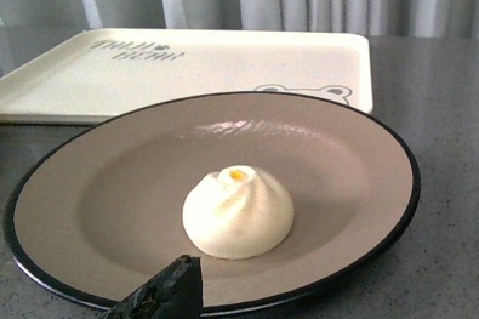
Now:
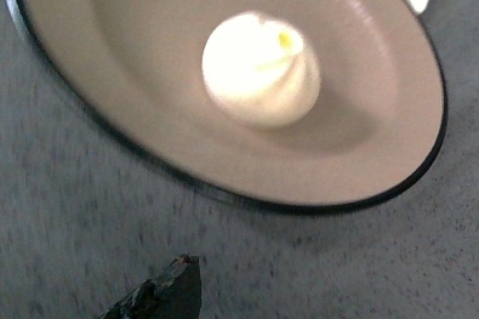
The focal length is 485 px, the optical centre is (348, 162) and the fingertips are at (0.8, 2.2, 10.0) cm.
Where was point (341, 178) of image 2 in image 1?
[337, 253]
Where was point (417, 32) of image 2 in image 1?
[361, 120]
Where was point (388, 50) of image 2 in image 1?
[344, 146]
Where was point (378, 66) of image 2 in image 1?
[342, 161]
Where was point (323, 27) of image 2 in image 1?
[285, 159]
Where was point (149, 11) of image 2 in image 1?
[134, 220]
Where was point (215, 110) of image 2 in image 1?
[215, 260]
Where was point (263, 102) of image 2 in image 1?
[243, 229]
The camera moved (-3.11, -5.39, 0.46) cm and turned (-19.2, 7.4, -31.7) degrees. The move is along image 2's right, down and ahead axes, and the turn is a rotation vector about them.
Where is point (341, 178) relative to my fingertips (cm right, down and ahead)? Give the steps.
In image 1: (337, 253)
Lens distortion: small
With the camera's turn undone = (337, 253) rotated by (19.2, -7.4, 31.7) degrees = (274, 60)
Shift in y = 60 - 178 = -118 px
Pixels from centre = 60 - 162 = -102 px
Depth = (focal length * move down - pixels from centre * move ahead) / shift = (485 * (-5.39) - (-102) * 0.46) / (-118) = (-2614.15 - (-46.92)) / (-118) = -2567.23 / (-118) = 21.8 cm
Right of the camera = (x - centre x) * depth / focal length = (341 - 348) * 21.8 / 485 = -0.3 cm
Down from the camera = (y - centre y) * depth / focal length = (178 - 162) * 21.8 / 485 = 0.7 cm
From the fingertips = (right, down, depth) - fingertips = (-0.3, 0.7, 21.8) - (0.8, 2.2, 10.0) = (-1.1, -1.5, 11.8) cm
Is that point where the fingertips would close? no
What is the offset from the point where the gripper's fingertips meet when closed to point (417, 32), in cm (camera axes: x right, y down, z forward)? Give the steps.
In image 1: (361, 120)
Lens distortion: small
With the camera's turn undone = (361, 120) rotated by (19.2, -7.4, 31.7) degrees = (368, -50)
Shift in y = -50 - 32 = -82 px
Pixels from centre = -50 - 162 = -212 px
Depth = (focal length * move down - pixels from centre * move ahead) / shift = (485 * (-5.39) - (-212) * 0.46) / (-82) = (-2614.15 - (-97.52)) / (-82) = -2516.63 / (-82) = 30.7 cm
Right of the camera = (x - centre x) * depth / focal length = (417 - 348) * 30.7 / 485 = 4.4 cm
Down from the camera = (y - centre y) * depth / focal length = (32 - 162) * 30.7 / 485 = -8.2 cm
From the fingertips = (right, down, depth) - fingertips = (4.4, -8.2, 30.7) - (0.8, 2.2, 10.0) = (3.6, -10.4, 20.7) cm
Is that point where the fingertips would close? no
